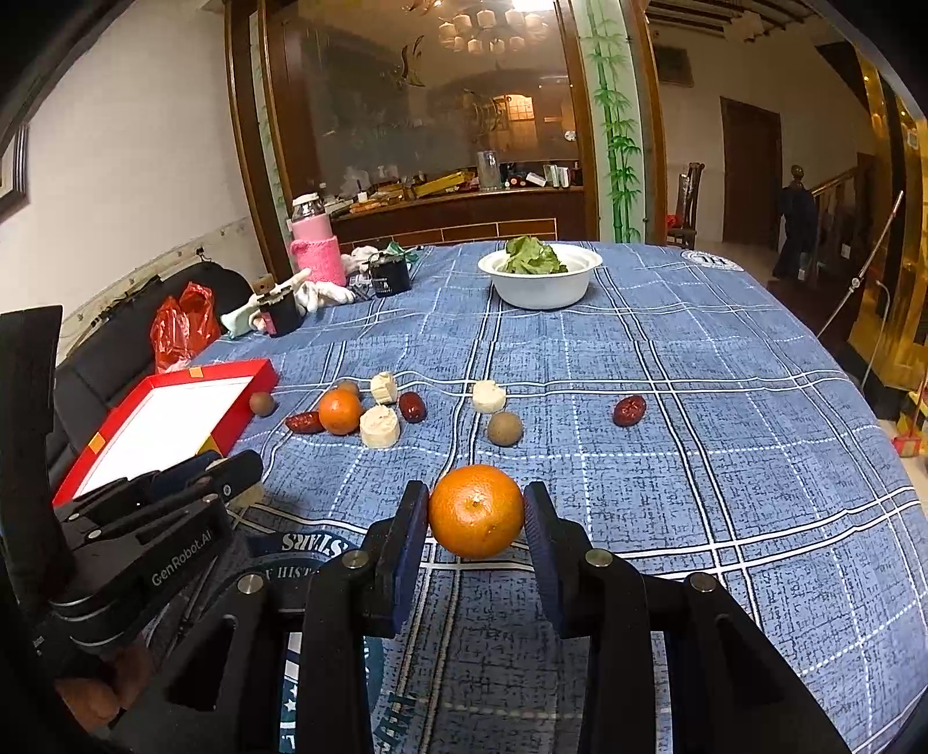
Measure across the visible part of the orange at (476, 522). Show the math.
True size ≈ 3.1 cm
Edge pixels: (476, 464), (476, 558)
Size in the image = 558 - 464 = 94 px
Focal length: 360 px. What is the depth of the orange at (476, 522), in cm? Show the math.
Distance from the camera = focal length * true size / size in the image = 360 * 3.1 / 94 = 11.9 cm
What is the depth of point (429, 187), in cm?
114.5
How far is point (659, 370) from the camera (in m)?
0.277
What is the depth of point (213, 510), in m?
0.095
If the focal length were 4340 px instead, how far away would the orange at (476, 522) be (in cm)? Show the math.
Distance from the camera = focal length * true size / size in the image = 4340 * 3.1 / 94 = 143.1 cm
